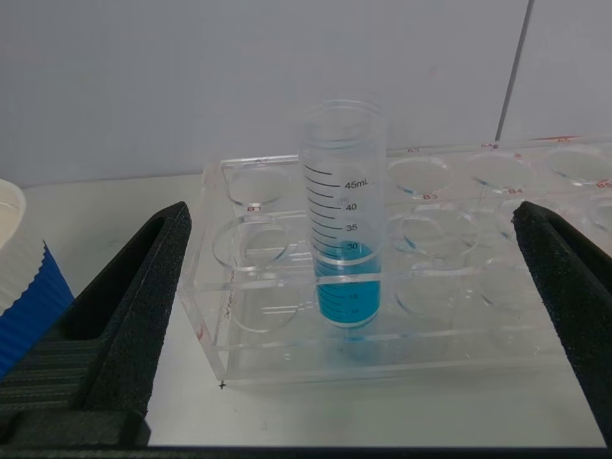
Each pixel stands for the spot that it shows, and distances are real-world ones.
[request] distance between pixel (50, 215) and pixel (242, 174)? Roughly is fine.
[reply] 16cm
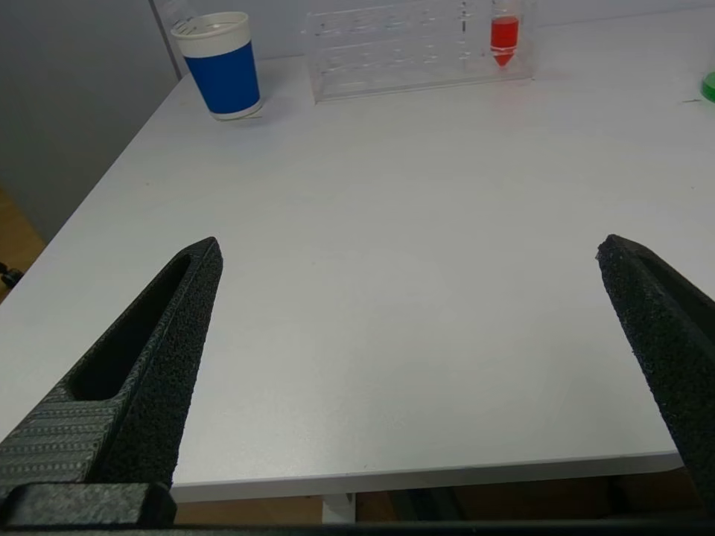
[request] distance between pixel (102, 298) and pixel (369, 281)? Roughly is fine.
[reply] 19cm
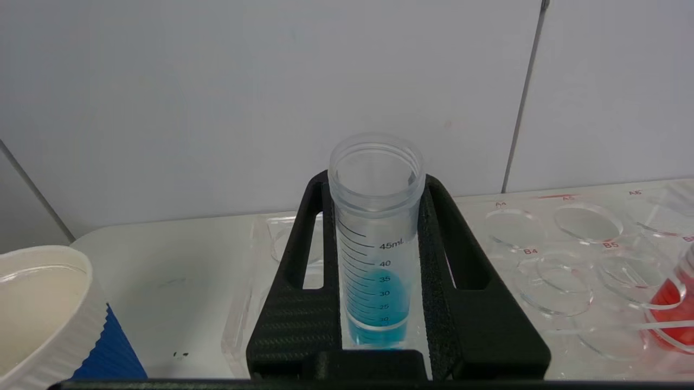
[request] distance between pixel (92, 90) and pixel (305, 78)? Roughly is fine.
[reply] 18cm
